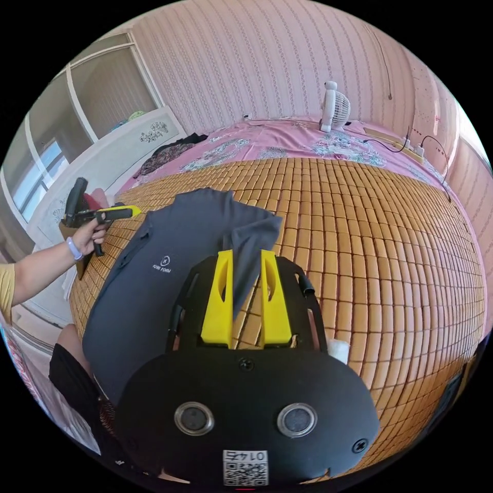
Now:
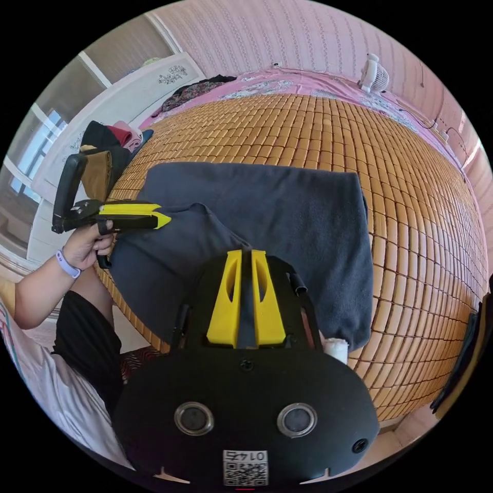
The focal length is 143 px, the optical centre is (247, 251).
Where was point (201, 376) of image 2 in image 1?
on the gripper
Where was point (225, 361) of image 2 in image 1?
on the gripper
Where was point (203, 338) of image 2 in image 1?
on the gripper
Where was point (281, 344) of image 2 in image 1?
on the gripper
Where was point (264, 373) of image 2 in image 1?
on the gripper
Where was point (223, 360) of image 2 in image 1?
on the gripper
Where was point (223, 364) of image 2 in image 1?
on the gripper
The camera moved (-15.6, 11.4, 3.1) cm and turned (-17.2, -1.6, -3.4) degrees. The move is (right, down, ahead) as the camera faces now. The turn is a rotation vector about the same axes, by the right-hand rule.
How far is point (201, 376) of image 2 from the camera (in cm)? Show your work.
Same point in image 1: it moves with the camera, so can't triangulate
Estimated depth: about 3.9 cm
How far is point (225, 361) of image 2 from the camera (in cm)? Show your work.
Same point in image 1: it moves with the camera, so can't triangulate
Estimated depth: about 4.5 cm
